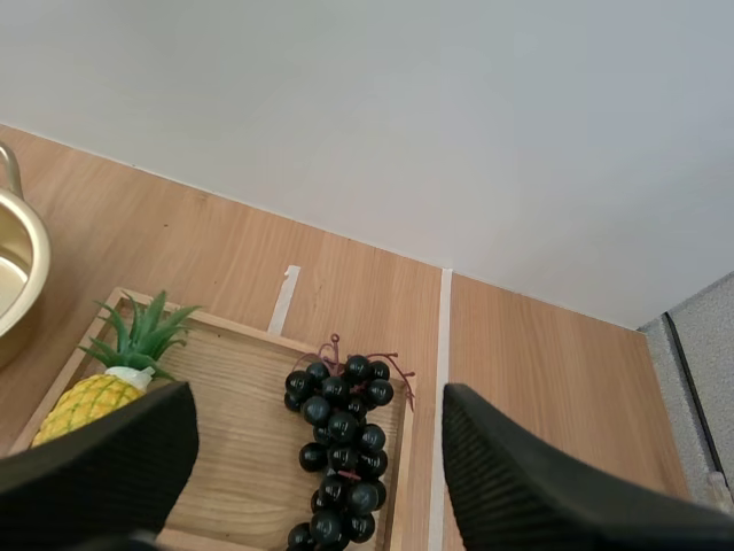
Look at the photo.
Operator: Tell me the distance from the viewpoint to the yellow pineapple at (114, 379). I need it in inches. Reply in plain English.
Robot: The yellow pineapple at (114, 379) sits about 11.2 inches away.
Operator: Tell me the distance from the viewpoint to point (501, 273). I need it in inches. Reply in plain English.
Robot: Point (501, 273) sits about 19.9 inches away.
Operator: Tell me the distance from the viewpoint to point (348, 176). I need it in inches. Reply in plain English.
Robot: Point (348, 176) sits about 16.9 inches away.
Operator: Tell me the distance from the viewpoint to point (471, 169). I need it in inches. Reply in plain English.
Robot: Point (471, 169) sits about 15.9 inches away.
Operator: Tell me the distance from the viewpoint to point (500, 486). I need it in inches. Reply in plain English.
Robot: Point (500, 486) sits about 3.0 inches away.
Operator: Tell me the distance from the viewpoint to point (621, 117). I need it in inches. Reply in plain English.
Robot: Point (621, 117) sits about 13.6 inches away.
